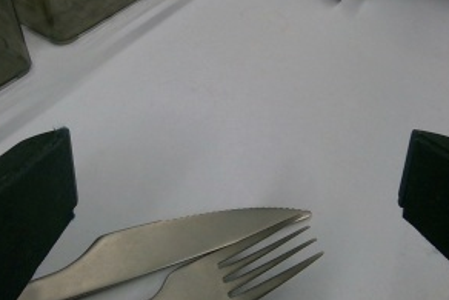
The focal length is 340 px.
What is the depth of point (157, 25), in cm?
25.5
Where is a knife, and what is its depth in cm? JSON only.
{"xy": [145, 248], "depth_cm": 14.2}
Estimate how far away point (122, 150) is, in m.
0.17
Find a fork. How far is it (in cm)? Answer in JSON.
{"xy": [208, 282], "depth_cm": 13.6}
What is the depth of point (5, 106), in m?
0.18
